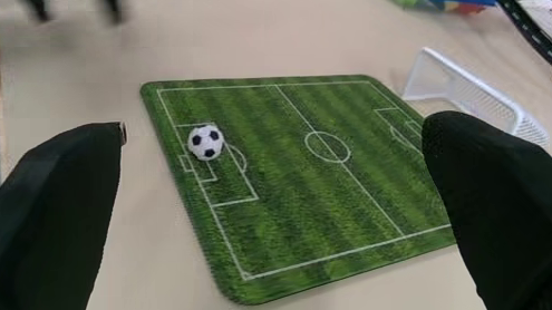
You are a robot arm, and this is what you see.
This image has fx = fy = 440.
object width the ball located at (205, 139): 0.02 m
the ball located at (205, 139) depth estimate: 0.28 m
